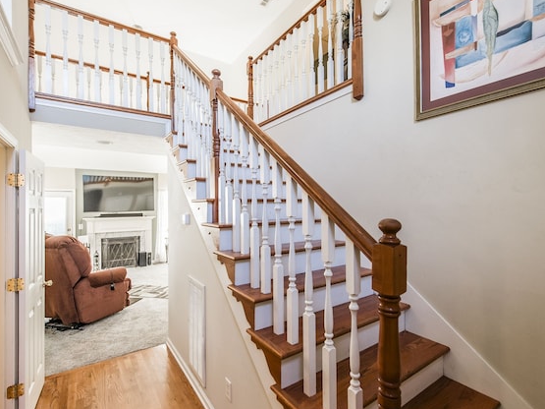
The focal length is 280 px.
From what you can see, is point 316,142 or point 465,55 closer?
point 465,55

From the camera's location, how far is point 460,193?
1606 millimetres

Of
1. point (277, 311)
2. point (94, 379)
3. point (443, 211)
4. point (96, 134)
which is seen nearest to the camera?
point (277, 311)

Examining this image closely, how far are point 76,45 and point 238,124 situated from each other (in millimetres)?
5302

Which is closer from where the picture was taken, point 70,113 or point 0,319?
point 0,319

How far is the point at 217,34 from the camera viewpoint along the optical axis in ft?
16.2

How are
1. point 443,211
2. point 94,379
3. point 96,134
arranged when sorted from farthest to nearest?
point 96,134, point 94,379, point 443,211

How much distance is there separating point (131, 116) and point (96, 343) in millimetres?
2590

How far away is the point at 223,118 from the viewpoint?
1946 mm

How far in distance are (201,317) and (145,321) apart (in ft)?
7.38

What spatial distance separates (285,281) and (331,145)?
51.5 inches

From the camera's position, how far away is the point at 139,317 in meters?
3.97

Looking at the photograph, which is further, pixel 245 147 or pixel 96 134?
pixel 96 134

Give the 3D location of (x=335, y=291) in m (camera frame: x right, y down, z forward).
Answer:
(0.40, 0.55, 1.73)

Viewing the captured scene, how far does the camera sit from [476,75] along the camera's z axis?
1.53m

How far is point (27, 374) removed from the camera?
196 centimetres

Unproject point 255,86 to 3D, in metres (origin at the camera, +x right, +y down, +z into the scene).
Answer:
(-0.21, -1.54, 3.58)

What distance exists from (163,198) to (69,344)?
5181mm

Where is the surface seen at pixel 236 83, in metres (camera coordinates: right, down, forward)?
(-0.75, -2.52, 5.73)

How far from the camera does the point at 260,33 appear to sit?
4861 mm

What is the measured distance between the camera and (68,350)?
305cm

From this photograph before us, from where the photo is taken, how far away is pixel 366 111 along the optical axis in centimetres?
211

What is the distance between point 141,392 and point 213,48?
553 cm
